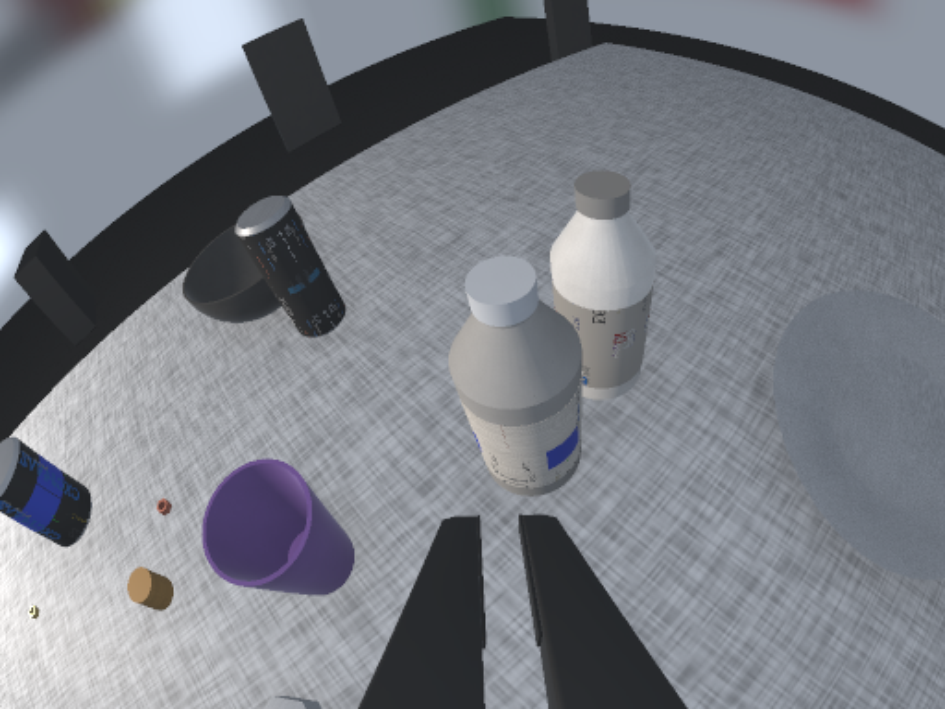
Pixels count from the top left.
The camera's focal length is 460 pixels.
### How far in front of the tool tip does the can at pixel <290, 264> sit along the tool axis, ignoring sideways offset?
Estimated 27.3 cm.

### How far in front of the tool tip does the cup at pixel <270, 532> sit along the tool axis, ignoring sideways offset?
Estimated 13.7 cm.

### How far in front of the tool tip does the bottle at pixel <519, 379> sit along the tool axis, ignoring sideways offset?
Estimated 9.8 cm.

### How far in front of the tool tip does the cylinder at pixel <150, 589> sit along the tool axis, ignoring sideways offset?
Estimated 10.3 cm.

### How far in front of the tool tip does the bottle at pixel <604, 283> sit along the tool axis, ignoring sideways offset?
Estimated 14.9 cm.

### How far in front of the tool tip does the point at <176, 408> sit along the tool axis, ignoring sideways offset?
Estimated 28.3 cm.

